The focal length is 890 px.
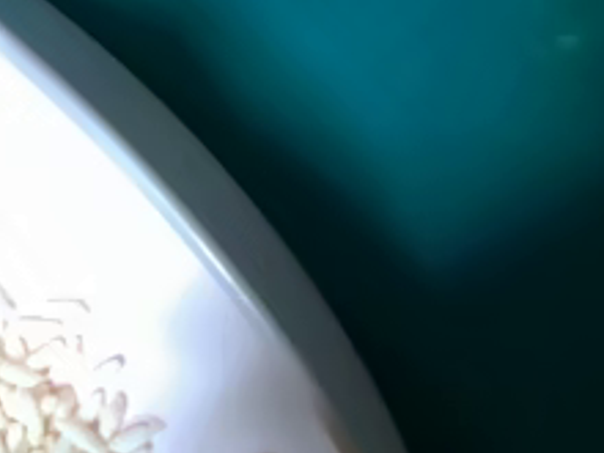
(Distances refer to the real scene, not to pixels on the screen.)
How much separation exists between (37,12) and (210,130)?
0.018 metres

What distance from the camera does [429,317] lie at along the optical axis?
84 mm

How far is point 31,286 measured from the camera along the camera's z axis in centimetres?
9.5

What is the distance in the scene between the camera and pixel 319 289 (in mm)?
88

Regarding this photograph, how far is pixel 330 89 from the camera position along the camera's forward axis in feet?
0.260

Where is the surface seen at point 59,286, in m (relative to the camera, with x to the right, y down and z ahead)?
(-0.024, 0.006, 0.095)

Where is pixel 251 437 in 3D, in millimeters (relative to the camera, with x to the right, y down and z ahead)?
(-5, 22, 93)

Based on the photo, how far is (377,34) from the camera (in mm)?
75

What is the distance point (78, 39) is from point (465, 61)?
3.6 centimetres

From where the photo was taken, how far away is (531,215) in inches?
2.98

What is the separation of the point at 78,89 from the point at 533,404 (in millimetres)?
50

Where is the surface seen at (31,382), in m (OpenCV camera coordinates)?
(-0.027, 0.016, 0.097)

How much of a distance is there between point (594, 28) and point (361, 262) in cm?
3.1

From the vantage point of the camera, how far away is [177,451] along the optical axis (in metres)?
0.096

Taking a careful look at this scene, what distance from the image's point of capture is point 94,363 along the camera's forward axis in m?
0.095

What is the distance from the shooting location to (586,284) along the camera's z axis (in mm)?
76
